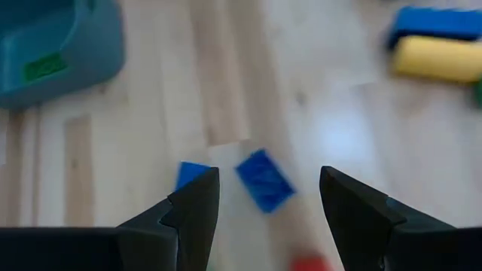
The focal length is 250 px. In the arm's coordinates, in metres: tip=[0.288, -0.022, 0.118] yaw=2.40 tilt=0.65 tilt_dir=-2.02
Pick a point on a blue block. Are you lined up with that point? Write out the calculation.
Blue block: pixel (263, 179)
Spot straight below the gripper: (282, 189)
Error right in the picture: about -0.016 m
Error up in the picture: about 0.008 m
Picture right, in the arm's axes = (cos(yaw), sin(yaw)) = (cos(2.40), sin(2.40)) = (-0.737, 0.675)
Picture up, in the arm's axes = (-sin(yaw), cos(yaw)) = (-0.675, -0.737)
Move = error right * picture right + error up * picture up = -0.016 * (-0.737, 0.675) + 0.008 * (-0.675, -0.737) = (0.006, -0.017) m
Target = tip + move = (0.288, -0.022) + (0.006, -0.017) = (0.294, -0.039) m
Distance to move = sqrt(0.006^2 + (-0.017)^2) = 0.018 m
Lined up (within 0.02 m)? 0.018 < 0.02, so yes
